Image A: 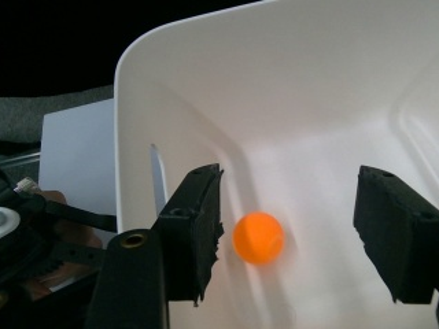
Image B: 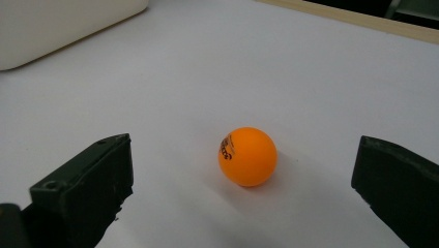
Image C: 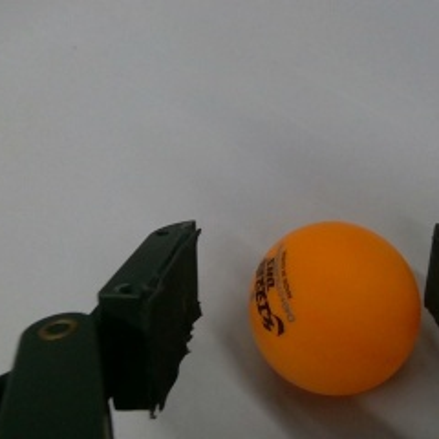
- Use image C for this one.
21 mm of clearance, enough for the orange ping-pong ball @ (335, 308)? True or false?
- false
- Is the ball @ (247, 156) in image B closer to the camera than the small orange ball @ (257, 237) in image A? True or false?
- true
